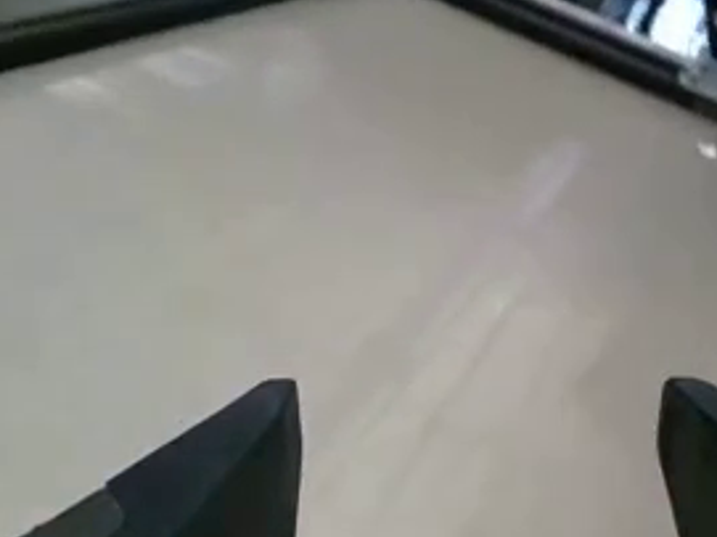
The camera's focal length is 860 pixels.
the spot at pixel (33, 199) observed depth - 0.365 metres
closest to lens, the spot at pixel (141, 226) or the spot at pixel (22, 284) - The spot at pixel (22, 284)
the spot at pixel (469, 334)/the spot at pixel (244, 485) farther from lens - The spot at pixel (469, 334)
